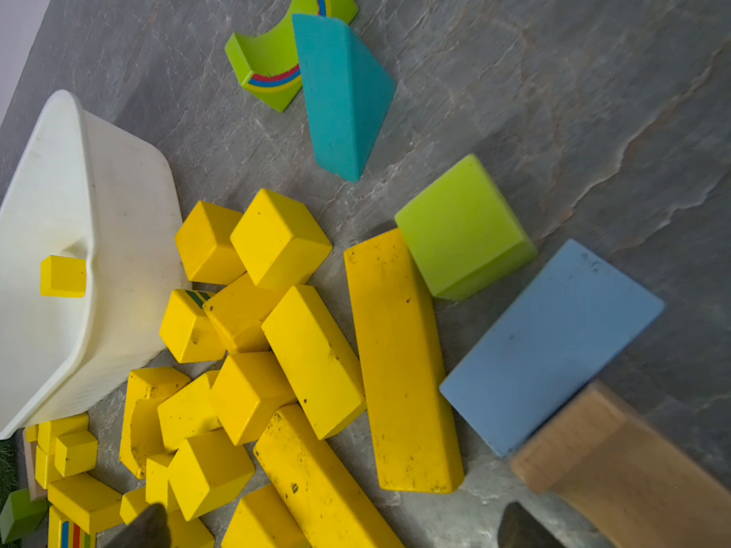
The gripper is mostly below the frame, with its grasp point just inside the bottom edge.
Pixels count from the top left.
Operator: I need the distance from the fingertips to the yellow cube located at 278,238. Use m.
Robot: around 0.107 meters
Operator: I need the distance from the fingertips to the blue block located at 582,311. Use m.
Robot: around 0.088 meters
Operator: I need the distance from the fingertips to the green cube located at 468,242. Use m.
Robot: around 0.084 meters
